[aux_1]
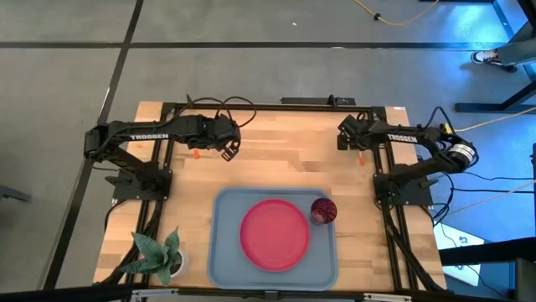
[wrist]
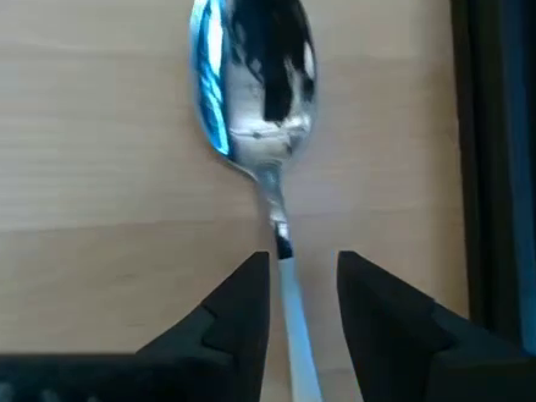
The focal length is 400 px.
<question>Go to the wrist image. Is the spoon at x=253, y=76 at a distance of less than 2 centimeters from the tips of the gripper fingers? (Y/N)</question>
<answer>N</answer>
